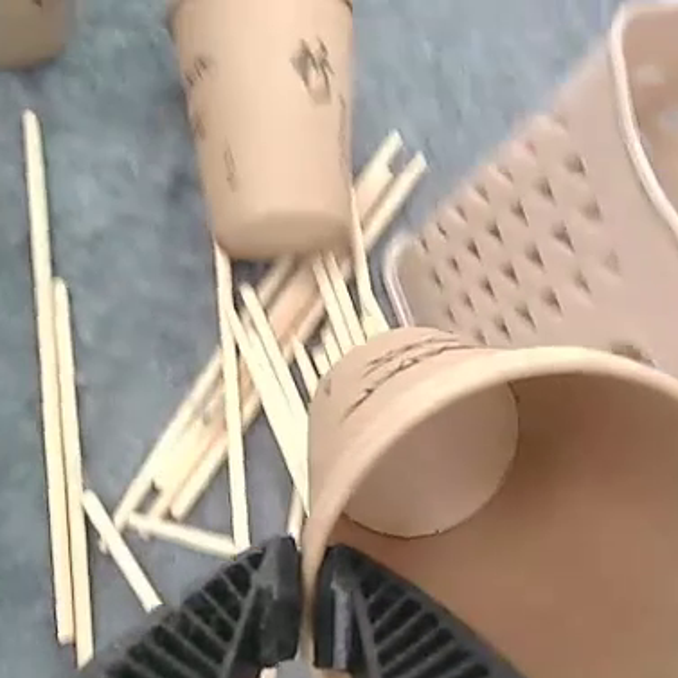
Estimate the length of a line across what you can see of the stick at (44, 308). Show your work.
Real span ≈ 19.8 cm
Opposite edges: (32, 111), (65, 643)
Span in the image = √((65 − 32)² + (643 − 111)²) = 533 px
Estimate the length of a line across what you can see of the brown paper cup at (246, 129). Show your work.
Real span ≈ 5.7 cm
Opposite edges: (193, 129), (347, 129)
Span in the image = 347 − 193 = 154 px
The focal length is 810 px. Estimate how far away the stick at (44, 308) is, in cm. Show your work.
Depth = focal length × real span / span in the image = 810 × 19.8 / 533 = 30.1 cm
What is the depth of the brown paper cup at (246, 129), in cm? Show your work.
Depth = focal length × real span / span in the image = 810 × 5.7 / 154 = 30.0 cm
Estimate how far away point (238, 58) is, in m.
0.286
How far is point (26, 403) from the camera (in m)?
0.293
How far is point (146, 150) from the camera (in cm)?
32.9
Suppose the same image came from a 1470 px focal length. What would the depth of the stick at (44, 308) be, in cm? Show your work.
Depth = focal length × real span / span in the image = 1470 × 19.8 / 533 = 54.6 cm
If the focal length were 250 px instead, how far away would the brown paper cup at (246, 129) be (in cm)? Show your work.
Depth = focal length × real span / span in the image = 250 × 5.7 / 154 = 9.3 cm
